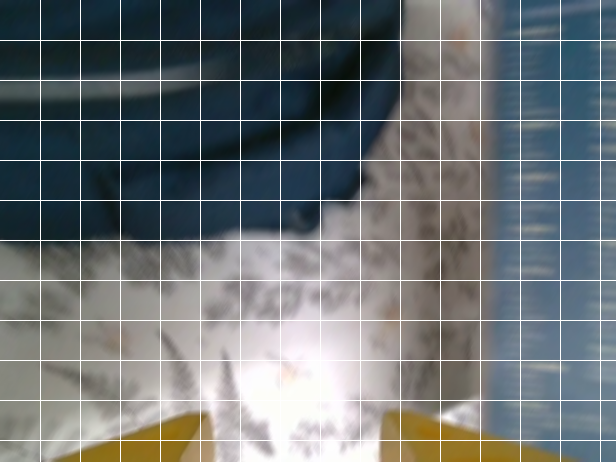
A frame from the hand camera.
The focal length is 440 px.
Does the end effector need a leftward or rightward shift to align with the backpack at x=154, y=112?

left

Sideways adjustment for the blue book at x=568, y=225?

8.9 centimeters to the right

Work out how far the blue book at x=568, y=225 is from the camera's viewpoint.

roughly 14.2 centimeters

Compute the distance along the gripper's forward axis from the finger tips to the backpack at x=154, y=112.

roughly 7.9 centimeters

